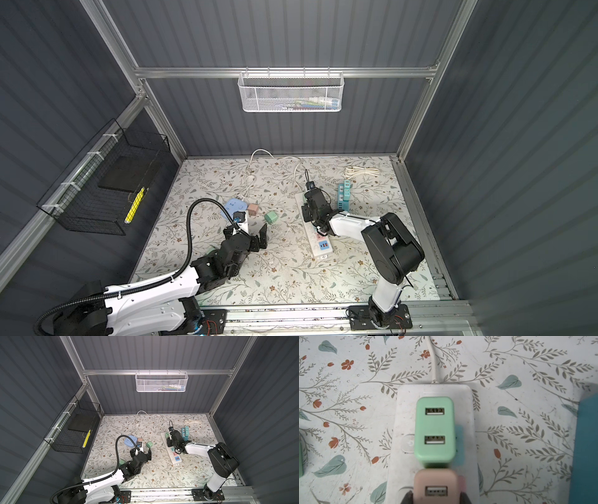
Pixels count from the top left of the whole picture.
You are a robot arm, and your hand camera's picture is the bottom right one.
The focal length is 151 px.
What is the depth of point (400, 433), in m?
0.14
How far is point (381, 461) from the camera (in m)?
0.16
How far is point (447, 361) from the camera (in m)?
0.20
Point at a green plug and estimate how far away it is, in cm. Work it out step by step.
Position in the image: (434, 428)
Opposite edges: (415, 432), (455, 431)
Apparent span = √((455 - 415)² + (432 - 431)²) = 40 px
Real span ≈ 2.5 cm
Depth = focal length · real span / apparent span = 151 · 2.5 / 40 = 9.4 cm
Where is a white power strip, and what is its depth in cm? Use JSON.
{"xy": [402, 423], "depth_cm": 14.4}
